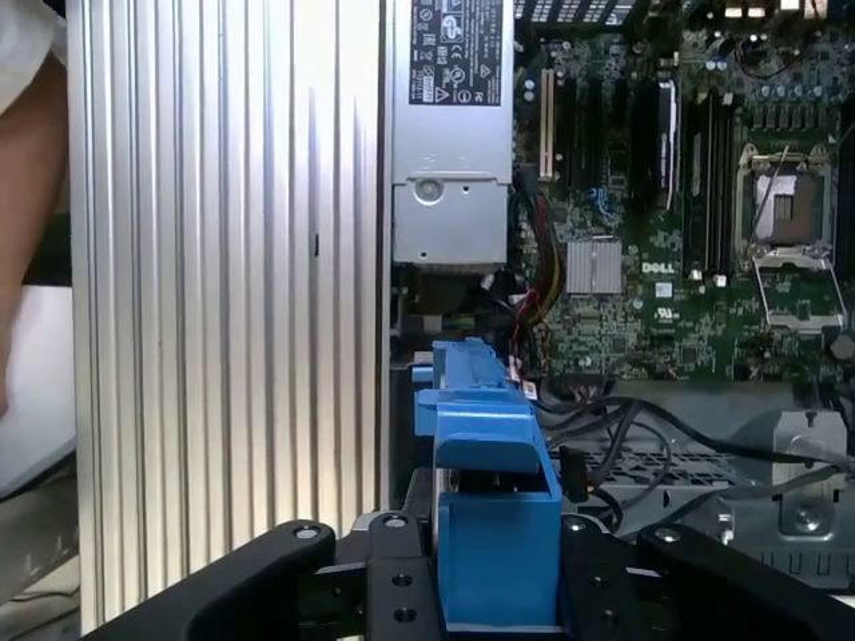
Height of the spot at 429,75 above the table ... 17cm
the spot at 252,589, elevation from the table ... 37cm
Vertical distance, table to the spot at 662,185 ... 9cm
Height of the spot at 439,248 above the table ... 16cm
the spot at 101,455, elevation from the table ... 0cm
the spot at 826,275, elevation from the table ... 2cm
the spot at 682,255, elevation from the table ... 2cm
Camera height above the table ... 45cm
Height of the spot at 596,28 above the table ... 3cm
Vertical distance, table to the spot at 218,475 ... 0cm
